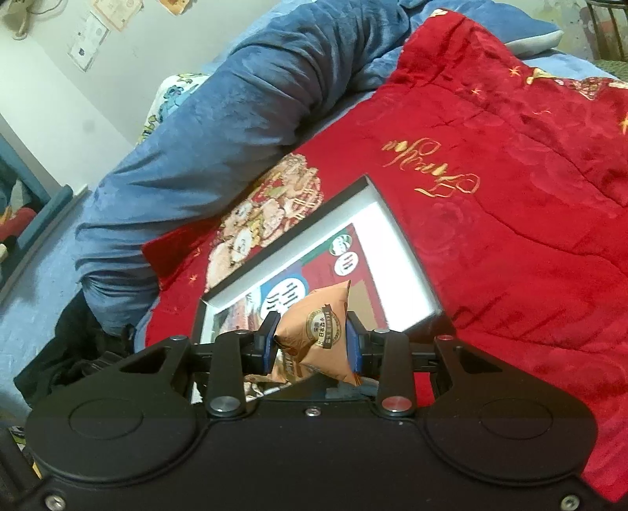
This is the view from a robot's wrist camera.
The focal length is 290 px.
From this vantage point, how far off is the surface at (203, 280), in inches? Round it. Looking through the camera, the surface at (203, 280) is about 22 in away.
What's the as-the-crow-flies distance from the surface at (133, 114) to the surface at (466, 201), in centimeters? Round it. The straight-line distance between the surface at (133, 114) and the surface at (466, 201) is 148 cm.
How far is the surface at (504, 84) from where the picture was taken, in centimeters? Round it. From where the picture was taken, the surface at (504, 84) is about 30 cm away.
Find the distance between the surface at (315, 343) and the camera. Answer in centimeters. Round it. The camera sees the surface at (315, 343) at a depth of 13 cm.
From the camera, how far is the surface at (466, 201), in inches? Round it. Seen from the camera, the surface at (466, 201) lies at a depth of 10 in.
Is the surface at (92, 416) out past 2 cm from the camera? yes
